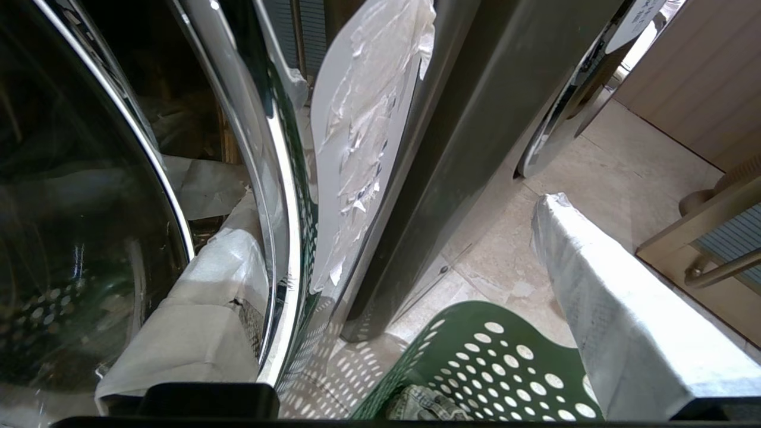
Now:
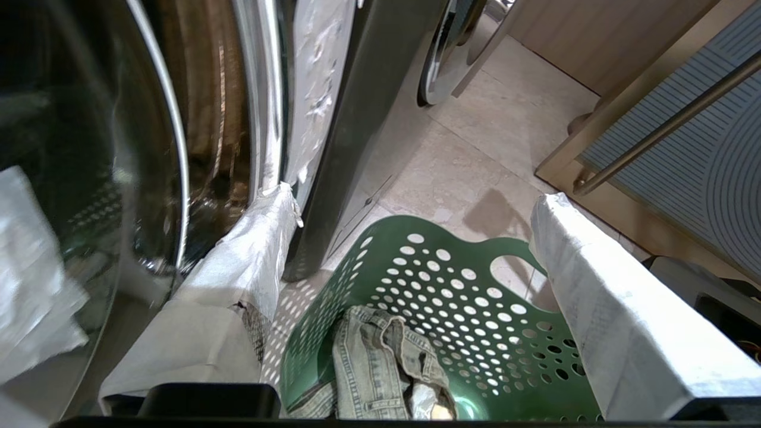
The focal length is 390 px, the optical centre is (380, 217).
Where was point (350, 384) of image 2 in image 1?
out of view
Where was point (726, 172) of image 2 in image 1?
out of view
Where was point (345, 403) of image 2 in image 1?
out of view
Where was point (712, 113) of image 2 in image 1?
out of view
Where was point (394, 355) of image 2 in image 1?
out of view
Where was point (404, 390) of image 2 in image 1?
out of view
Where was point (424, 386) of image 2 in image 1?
out of view
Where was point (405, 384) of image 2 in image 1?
out of view
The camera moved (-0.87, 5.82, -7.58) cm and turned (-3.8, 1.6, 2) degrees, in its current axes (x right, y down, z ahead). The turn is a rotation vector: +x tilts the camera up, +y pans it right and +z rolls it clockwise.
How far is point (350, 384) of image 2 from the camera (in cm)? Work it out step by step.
Match in image 1: out of view, so can't triangulate
Depth ≈ 58.2 cm
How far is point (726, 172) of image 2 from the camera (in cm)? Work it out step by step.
Match in image 1: out of view, so can't triangulate
Depth ≈ 85.6 cm
